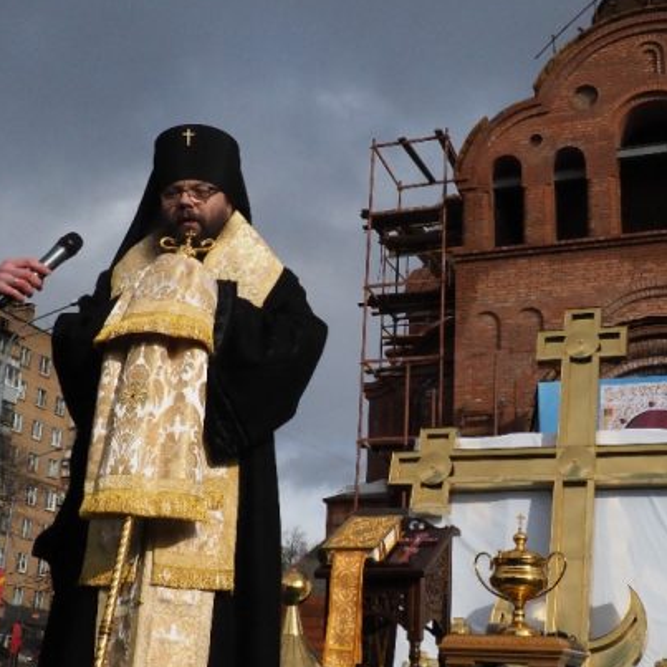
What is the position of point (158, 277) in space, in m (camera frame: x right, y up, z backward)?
(-0.49, 0.16, -2.91)

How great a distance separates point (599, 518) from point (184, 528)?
6279mm

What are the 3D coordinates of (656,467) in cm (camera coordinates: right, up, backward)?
(270, -112, -839)

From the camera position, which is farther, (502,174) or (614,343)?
(502,174)

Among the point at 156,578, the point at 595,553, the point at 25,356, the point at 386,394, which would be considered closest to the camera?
the point at 156,578

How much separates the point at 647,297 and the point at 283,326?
13.8 meters

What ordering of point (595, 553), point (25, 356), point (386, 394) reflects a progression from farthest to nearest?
point (25, 356) > point (386, 394) > point (595, 553)

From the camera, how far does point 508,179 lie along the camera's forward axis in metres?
18.2

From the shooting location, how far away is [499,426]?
1550 centimetres

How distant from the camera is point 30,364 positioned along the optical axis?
181 ft

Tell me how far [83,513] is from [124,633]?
342mm

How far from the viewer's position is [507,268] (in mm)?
16890

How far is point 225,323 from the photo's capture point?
2.93 m

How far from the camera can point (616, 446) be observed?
8.60m

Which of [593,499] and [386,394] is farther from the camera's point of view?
[386,394]

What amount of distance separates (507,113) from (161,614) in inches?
647

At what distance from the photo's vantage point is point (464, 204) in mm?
17754

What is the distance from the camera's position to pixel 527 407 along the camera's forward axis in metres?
15.7

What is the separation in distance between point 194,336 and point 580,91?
53.9 feet

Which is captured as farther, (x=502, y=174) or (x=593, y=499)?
(x=502, y=174)

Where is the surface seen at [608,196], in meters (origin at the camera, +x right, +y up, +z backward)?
(4.56, 2.28, -16.97)

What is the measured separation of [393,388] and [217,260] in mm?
16676

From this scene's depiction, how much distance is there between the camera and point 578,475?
337 inches
